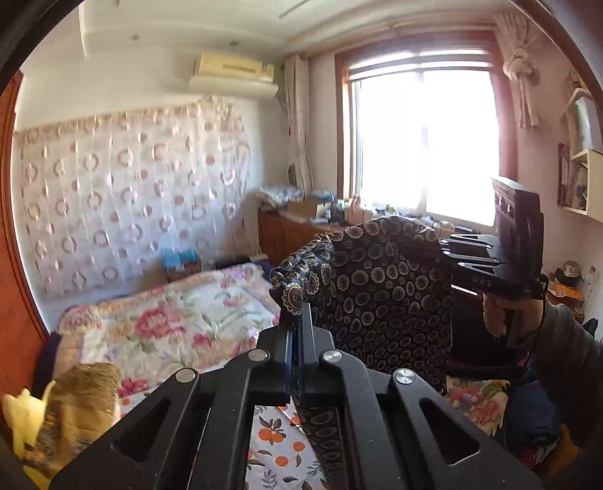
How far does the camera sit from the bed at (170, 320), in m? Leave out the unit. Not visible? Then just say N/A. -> 0.98
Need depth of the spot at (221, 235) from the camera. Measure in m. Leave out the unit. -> 2.13
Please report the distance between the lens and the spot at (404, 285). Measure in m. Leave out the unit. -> 0.16
